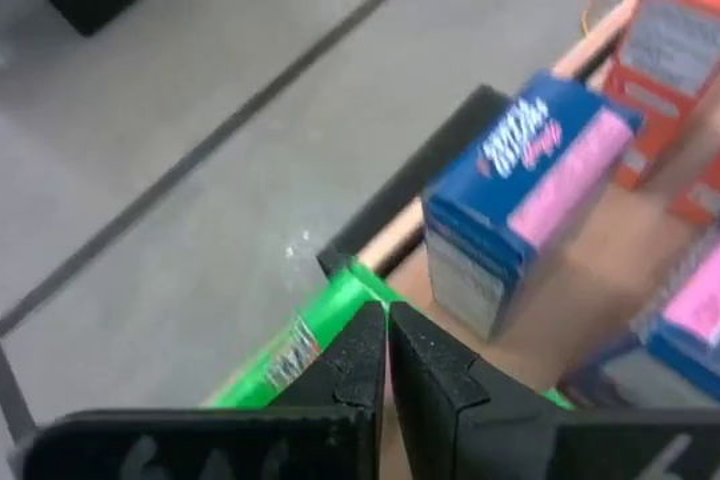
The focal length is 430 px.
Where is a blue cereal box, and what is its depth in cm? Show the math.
Location: (504, 198)
Endpoints: (463, 153), (563, 227)
Span in the image = sqrt((563 - 463)**2 + (227 - 153)**2) = 124 px
Physical span ~ 4.0 cm
Depth = focal length * physical span / span in the image = 430 * 4.0 / 124 = 13.9 cm
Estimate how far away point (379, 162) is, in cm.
132.7
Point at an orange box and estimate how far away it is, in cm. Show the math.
Location: (684, 35)
Endpoints: (619, 49), (697, 102)
Span in the image = sqrt((697 - 619)**2 + (102 - 49)**2) = 94 px
Physical span ~ 4.0 cm
Depth = focal length * physical span / span in the image = 430 * 4.0 / 94 = 18.3 cm
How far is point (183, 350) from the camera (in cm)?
122.5
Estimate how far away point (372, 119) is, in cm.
140.2
